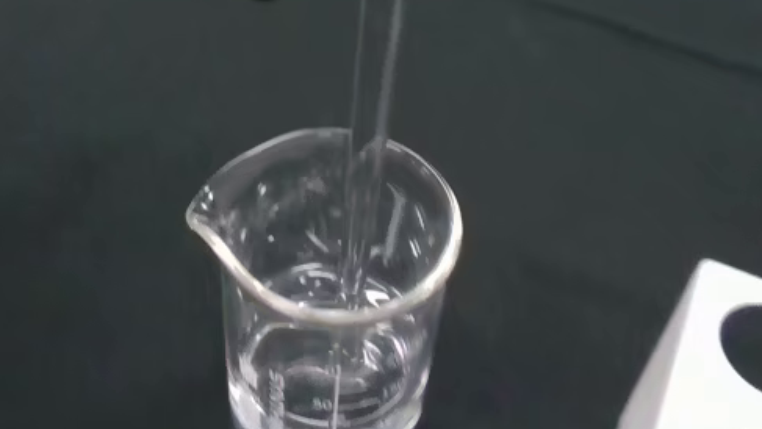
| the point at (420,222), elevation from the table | 8.6 cm. |
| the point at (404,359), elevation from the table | 6.3 cm. |
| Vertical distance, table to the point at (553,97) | 0.0 cm. |
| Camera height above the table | 29.2 cm. |
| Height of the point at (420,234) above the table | 8.3 cm. |
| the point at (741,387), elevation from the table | 8.4 cm. |
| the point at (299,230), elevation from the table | 6.1 cm. |
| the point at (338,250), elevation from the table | 5.0 cm. |
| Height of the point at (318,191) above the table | 7.6 cm. |
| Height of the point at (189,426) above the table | 0.0 cm. |
